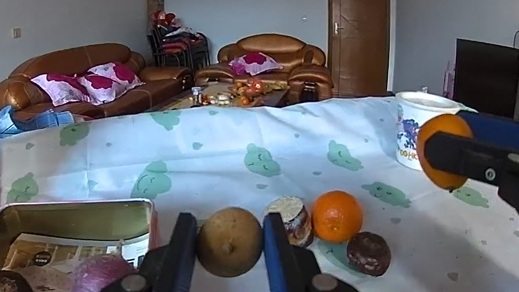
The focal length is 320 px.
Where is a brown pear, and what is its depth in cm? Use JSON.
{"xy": [228, 242], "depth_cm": 10.7}
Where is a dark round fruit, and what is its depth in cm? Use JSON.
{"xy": [368, 254], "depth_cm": 21.5}
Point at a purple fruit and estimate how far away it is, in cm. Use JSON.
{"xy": [100, 276], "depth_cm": 16.4}
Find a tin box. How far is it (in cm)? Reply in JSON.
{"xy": [83, 213], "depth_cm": 25.4}
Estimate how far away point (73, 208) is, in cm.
25.0
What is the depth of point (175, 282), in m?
0.079
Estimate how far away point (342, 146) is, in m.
0.450
